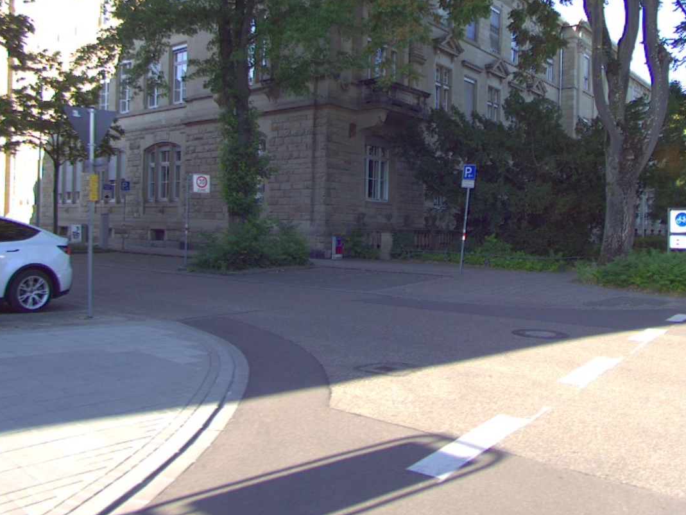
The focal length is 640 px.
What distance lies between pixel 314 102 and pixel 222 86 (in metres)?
4.90

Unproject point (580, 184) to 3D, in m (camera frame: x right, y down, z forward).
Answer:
(8.62, -2.56, 23.34)

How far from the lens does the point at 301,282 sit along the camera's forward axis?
16.6 metres

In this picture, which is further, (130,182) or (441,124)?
(130,182)

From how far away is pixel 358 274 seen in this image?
18.6 m

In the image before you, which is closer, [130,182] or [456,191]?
[456,191]

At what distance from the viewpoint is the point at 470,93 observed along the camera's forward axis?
124ft

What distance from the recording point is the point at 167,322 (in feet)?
31.5

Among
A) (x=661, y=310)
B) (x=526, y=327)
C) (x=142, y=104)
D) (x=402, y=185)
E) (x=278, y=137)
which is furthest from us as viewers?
(x=142, y=104)

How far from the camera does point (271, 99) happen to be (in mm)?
26275

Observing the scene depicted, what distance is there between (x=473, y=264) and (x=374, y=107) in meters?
7.63

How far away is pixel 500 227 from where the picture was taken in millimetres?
22795

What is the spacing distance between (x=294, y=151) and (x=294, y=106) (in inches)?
69.9

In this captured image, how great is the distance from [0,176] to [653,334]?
45.2m

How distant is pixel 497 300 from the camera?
45.6 feet

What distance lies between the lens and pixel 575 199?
22.7 m

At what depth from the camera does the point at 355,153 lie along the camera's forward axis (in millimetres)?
25938

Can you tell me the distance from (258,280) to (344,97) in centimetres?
1081

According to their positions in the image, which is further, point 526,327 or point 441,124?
point 441,124

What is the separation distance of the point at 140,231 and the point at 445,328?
26893mm

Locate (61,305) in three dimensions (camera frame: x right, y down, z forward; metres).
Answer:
(-5.02, 0.82, 11.25)

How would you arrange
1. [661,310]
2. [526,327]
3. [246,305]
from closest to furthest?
[526,327] < [246,305] < [661,310]

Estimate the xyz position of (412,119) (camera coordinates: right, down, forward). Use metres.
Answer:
(2.83, -5.38, 25.57)
